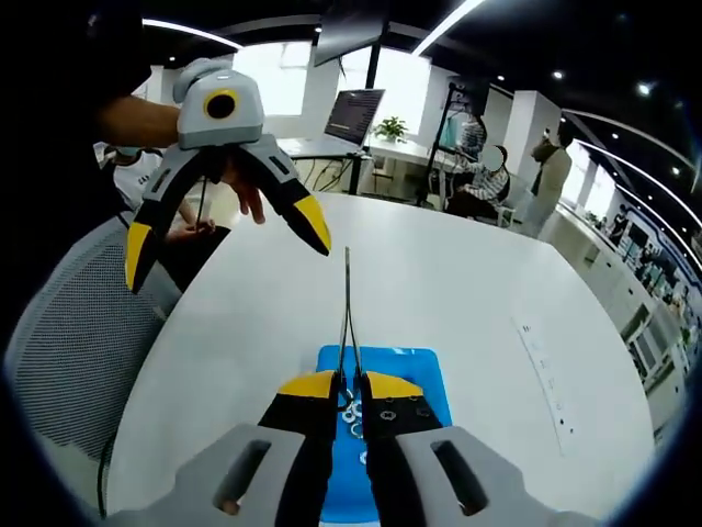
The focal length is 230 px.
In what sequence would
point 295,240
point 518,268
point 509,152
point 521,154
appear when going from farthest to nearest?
point 509,152 → point 521,154 → point 518,268 → point 295,240

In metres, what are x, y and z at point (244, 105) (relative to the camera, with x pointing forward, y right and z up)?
(0.137, -0.086, 0.130)

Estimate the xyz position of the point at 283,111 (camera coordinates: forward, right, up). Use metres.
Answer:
(3.429, -1.262, 2.904)

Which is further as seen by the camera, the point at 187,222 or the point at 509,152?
the point at 509,152

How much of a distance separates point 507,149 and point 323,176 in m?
3.289

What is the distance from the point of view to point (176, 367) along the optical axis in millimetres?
200

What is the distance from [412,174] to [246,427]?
2870 millimetres

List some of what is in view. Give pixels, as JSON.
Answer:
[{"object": "tweezers", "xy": [348, 317]}]

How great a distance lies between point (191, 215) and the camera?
78.4 centimetres

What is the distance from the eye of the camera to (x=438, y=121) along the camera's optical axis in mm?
3345

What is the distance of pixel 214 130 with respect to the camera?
0.140 meters

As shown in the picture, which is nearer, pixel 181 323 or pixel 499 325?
pixel 181 323

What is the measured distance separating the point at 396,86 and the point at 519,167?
8.240 ft

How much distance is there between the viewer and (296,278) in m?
0.363

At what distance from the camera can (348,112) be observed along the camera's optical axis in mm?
756

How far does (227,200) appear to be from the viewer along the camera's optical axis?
2.276m

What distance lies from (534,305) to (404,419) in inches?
20.30

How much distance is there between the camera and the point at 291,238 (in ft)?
1.483
